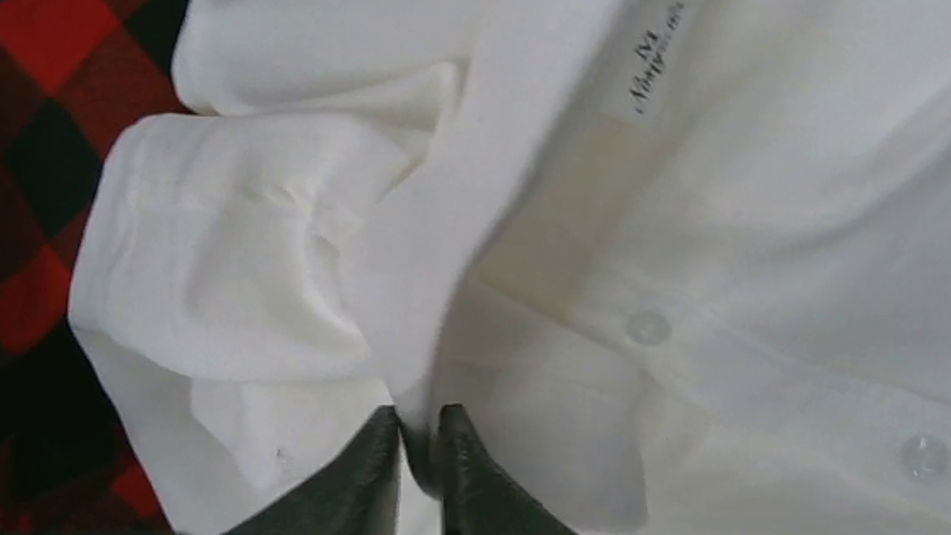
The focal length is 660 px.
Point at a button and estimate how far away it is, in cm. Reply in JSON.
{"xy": [646, 328], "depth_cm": 17.6}
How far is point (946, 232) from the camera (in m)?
0.145
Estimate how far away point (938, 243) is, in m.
0.147
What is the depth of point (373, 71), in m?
0.162
